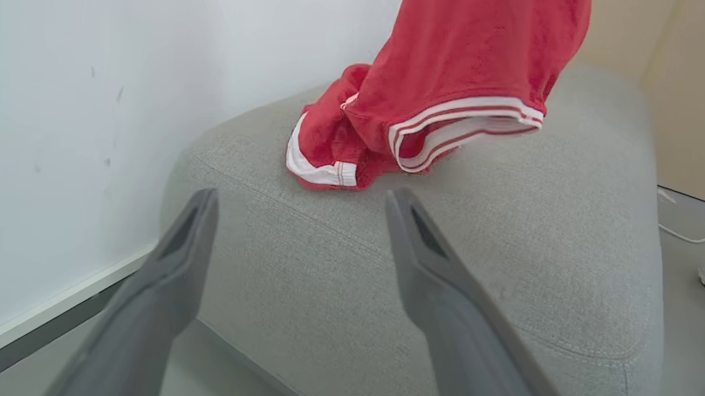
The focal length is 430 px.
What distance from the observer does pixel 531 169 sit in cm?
53.6

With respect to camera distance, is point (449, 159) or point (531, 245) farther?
point (449, 159)

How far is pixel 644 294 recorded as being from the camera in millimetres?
420

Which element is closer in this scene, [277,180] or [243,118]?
[277,180]

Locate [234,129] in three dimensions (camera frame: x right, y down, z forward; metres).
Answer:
(-0.150, -0.088, 0.530)

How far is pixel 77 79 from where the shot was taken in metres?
0.48

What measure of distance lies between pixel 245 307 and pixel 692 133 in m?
1.54

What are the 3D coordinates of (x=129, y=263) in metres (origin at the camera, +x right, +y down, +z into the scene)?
(-0.362, 0.109, 0.654)

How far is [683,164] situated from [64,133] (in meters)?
1.73

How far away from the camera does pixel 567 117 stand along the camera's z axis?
713 mm

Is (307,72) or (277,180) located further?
(307,72)

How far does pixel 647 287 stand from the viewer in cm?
43.3

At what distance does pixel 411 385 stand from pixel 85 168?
0.49 meters

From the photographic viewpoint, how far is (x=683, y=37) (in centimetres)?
132.0

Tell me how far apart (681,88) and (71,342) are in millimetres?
1718

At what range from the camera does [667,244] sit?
120.0 cm

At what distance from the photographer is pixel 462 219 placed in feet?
1.43

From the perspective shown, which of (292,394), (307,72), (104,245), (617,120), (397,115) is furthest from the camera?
(307,72)

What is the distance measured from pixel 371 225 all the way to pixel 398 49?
0.17 metres

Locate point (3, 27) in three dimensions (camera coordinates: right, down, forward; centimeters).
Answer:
(-36.3, -17.9, 38.8)

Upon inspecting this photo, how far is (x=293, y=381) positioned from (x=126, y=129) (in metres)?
0.41

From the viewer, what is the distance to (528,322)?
0.38m

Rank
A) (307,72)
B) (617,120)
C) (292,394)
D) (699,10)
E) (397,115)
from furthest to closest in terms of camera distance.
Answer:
(699,10) → (307,72) → (617,120) → (292,394) → (397,115)
